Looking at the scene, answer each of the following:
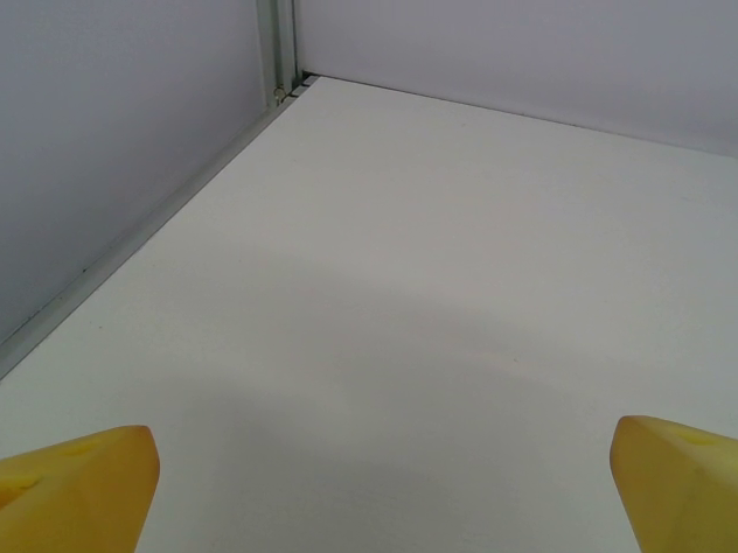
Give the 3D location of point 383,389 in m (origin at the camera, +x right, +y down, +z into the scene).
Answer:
(0.007, 0.054, 0.219)

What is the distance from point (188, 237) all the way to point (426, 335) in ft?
0.53

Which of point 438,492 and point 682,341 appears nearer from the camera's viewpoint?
point 438,492

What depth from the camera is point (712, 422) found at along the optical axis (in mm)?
218

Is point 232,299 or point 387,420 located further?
point 232,299

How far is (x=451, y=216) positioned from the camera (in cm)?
32.1

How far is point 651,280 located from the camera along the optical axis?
0.29 metres

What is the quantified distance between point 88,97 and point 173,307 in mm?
157

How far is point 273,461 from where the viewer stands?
0.625ft

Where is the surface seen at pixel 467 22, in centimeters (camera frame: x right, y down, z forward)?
(9.6, -24.8, 44.4)

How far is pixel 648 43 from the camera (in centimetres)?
40.8

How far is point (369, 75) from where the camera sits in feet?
1.63

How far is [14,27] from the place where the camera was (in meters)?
0.24

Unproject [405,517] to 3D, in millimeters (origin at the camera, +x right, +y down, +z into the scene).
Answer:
(14, 95, 179)

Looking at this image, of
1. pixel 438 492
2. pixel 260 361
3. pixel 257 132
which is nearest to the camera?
pixel 438 492

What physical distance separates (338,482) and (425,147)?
0.29 metres

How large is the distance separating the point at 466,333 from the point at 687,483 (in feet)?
0.58

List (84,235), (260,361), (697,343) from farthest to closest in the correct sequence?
1. (84,235)
2. (697,343)
3. (260,361)

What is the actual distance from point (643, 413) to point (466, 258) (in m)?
0.13

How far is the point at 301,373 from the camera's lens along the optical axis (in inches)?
8.74

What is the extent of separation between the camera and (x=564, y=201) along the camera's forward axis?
0.35 m

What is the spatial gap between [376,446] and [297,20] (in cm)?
46.3
